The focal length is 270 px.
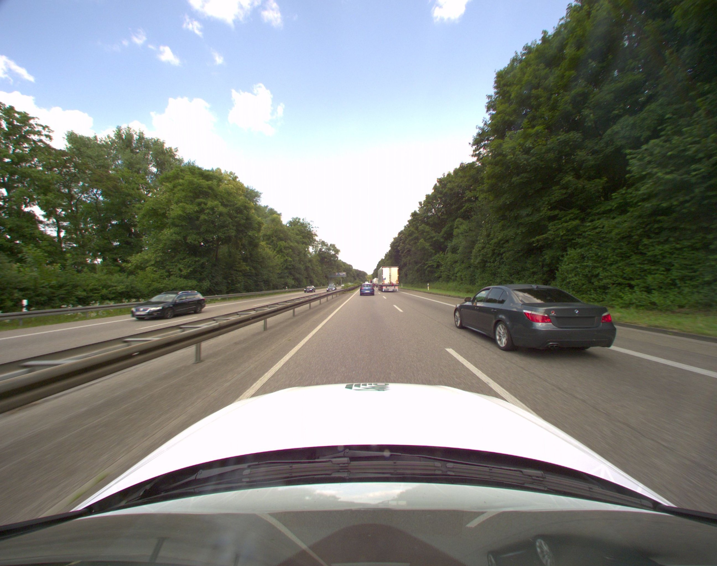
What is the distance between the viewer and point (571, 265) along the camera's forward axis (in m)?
14.4

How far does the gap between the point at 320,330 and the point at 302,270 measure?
66.1m

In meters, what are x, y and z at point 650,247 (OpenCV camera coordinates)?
(11.65, -1.37, 10.88)

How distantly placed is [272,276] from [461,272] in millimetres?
32435

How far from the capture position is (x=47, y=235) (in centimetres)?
2860

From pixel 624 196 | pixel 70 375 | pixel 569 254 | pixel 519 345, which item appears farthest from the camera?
pixel 569 254

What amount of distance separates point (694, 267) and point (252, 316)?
15.3 meters

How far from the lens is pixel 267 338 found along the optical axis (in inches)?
312

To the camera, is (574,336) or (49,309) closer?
(574,336)

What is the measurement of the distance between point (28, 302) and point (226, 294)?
75.8ft

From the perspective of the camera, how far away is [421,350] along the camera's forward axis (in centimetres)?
597

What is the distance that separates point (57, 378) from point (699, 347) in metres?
11.1

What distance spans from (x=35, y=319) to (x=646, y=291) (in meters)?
29.2

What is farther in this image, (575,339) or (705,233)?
(705,233)

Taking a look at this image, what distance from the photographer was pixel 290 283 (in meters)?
58.8

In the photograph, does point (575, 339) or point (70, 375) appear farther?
point (575, 339)

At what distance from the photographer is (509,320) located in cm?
572

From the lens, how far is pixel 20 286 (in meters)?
14.2

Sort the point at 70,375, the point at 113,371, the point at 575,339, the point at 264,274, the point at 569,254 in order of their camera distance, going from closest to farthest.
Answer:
the point at 70,375
the point at 113,371
the point at 575,339
the point at 569,254
the point at 264,274

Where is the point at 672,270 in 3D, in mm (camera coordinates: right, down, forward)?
(11826, -397, 10286)

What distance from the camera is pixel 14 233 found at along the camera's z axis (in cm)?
2739

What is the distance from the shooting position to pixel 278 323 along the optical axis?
37.7ft

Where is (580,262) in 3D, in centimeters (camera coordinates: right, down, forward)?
(1139, -96, 1409)
